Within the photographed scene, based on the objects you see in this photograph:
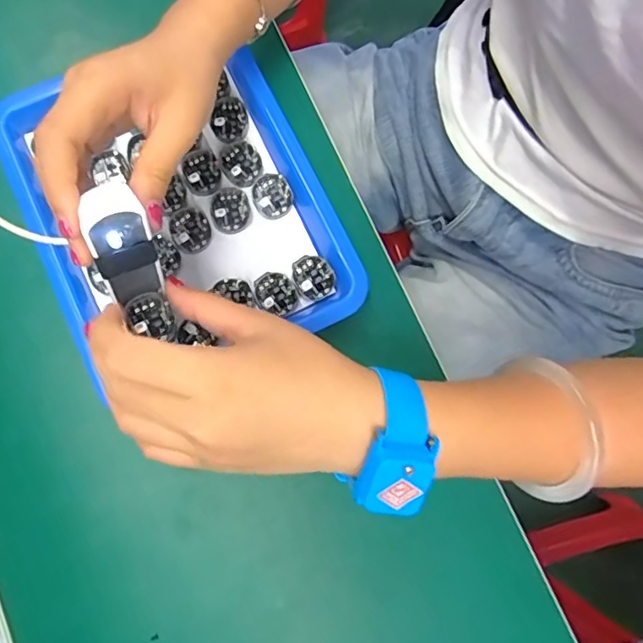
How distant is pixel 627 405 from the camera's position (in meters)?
0.299

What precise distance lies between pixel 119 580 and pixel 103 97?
270 mm

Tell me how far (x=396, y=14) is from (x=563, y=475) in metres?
1.216

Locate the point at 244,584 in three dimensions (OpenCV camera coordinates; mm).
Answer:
(-49, 149, 342)

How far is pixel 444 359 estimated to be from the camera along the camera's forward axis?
45.5cm

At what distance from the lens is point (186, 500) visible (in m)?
0.342

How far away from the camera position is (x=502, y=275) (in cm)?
47.9

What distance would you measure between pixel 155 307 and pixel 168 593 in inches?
6.81

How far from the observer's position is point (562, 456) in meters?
0.289

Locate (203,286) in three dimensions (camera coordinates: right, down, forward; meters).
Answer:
(-0.079, -0.025, 0.349)

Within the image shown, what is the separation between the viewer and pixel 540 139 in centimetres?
38.0

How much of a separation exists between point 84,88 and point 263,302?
171mm

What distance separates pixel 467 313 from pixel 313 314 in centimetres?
18.0

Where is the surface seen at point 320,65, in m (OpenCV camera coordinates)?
(-0.004, -0.237, 0.479)

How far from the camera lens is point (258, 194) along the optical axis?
0.350 m

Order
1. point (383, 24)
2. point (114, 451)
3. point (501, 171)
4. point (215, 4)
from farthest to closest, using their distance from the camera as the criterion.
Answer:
point (383, 24), point (501, 171), point (114, 451), point (215, 4)

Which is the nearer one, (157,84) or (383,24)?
(157,84)

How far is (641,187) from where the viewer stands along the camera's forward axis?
14.35 inches

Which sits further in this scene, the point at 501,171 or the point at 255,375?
the point at 501,171

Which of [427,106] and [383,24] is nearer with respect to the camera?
[427,106]

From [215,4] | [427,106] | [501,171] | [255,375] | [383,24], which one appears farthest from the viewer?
[383,24]

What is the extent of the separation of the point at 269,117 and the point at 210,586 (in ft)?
0.963

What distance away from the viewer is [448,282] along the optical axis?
1.594 feet
